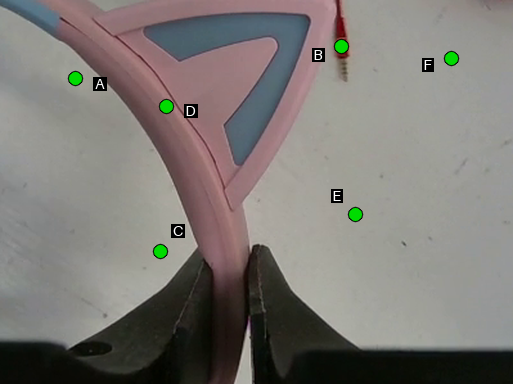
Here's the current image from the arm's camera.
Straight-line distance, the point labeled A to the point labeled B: 0.156 m.
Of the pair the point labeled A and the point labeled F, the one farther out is the point labeled F.
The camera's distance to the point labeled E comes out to 0.330 m.
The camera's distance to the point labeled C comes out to 0.291 m.
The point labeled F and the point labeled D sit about 0.282 m from each other.
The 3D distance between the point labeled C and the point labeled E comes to 0.128 m.
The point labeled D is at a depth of 0.113 m.
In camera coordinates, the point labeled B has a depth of 0.308 m.
